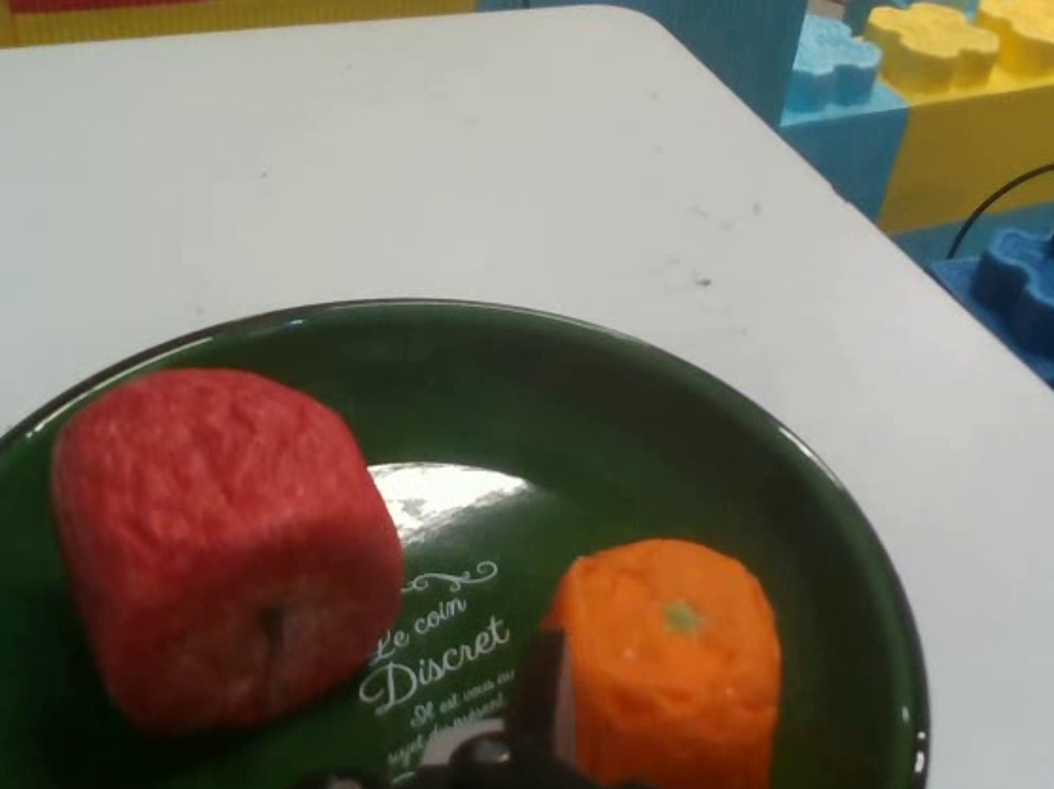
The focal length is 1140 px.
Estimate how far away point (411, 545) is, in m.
0.302
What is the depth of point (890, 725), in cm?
24.8
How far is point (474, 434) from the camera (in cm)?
32.8
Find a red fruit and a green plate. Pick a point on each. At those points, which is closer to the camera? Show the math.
Red fruit: pixel (229, 543), depth ≈ 21.8 cm
Green plate: pixel (532, 443), depth ≈ 32.8 cm
Depths: 21.8 < 32.8
Closer: red fruit
